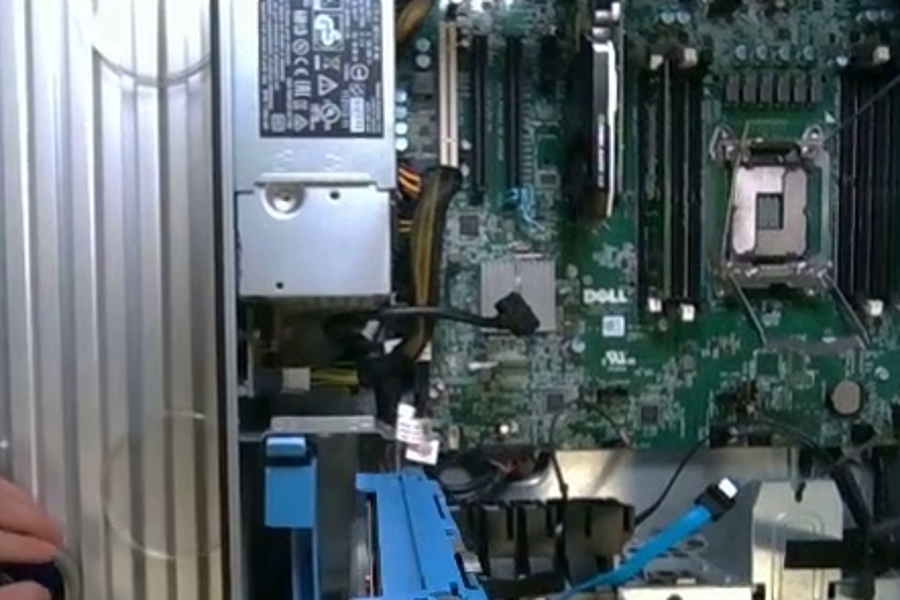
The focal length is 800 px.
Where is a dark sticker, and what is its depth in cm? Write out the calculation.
Pixel: (322, 25)
Edge pixels: (261, 57), (381, 57)
Size in pixels = 381 − 261 = 120 px
Real size ≈ 4.9 cm
Depth = focal length × real size / size in pixels = 800 × 4.9 / 120 = 32.7 cm
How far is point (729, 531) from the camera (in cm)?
43.3
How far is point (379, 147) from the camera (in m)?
0.328
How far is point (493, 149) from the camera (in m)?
0.477
